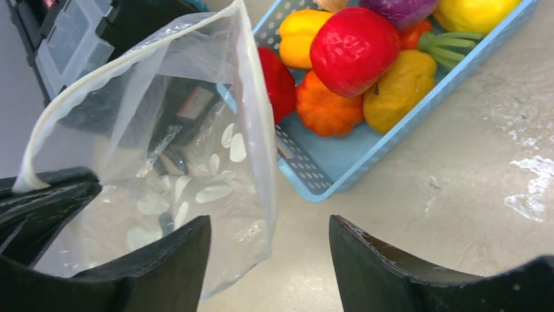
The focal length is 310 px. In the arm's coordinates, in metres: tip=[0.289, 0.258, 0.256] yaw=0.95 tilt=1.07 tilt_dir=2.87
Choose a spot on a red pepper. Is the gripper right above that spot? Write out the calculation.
Red pepper: pixel (280, 83)
Going straight down, the gripper lands at: (381, 219)
Error right in the image ≈ -0.077 m
Error up in the image ≈ 0.150 m
Image right, in the arm's axes = (cos(yaw), sin(yaw)) = (cos(0.95), sin(0.95)) = (0.582, 0.813)
Image up, in the arm's axes = (-sin(yaw), cos(yaw)) = (-0.813, 0.582)
Move = error right × image right + error up × image up = -0.077 × (0.582, 0.813) + 0.150 × (-0.813, 0.582) = (-0.167, 0.025) m
Goal = tip + move = (0.289, 0.258) + (-0.167, 0.025) = (0.122, 0.283) m
Length of the move = √((-0.167)² + 0.025²) = 0.169 m
Lined up (within 0.02 m)? 0.169 ≥ 0.02, so no
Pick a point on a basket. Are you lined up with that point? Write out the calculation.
Basket: pixel (323, 164)
Going straight down, the gripper lands at: (381, 219)
Error right in the image ≈ -0.064 m
Error up in the image ≈ 0.069 m
Image right, in the arm's axes = (cos(yaw), sin(yaw)) = (cos(0.95), sin(0.95)) = (0.582, 0.813)
Image up, in the arm's axes = (-sin(yaw), cos(yaw)) = (-0.813, 0.582)
Move = error right × image right + error up × image up = -0.064 × (0.582, 0.813) + 0.069 × (-0.813, 0.582) = (-0.093, -0.012) m
Goal = tip + move = (0.289, 0.258) + (-0.093, -0.012) = (0.196, 0.246) m
Length of the move = √((-0.093)² + (-0.012)²) = 0.094 m
Lined up (within 0.02 m)? 0.094 ≥ 0.02, so no
